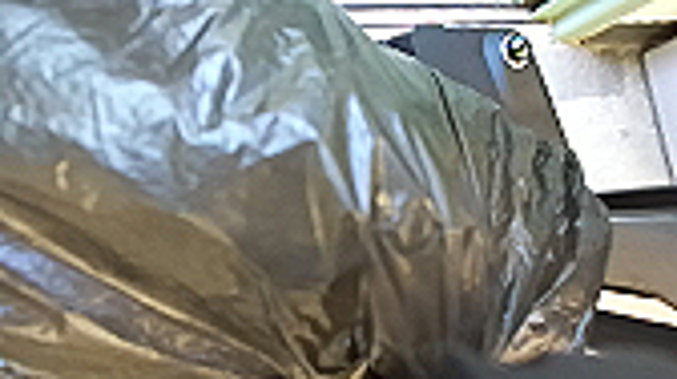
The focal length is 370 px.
depth of point (598,86): 104 centimeters
nearer of point (497,30) and point (465,340): Point (465,340)
true distance point (497,30) to point (481,356): 60 centimeters
estimated 3D distance, point (263,360) to point (465,340): 7 centimeters
point (22,171) depth estimate: 10 centimeters
point (288,336) z distance from camera: 13 centimeters
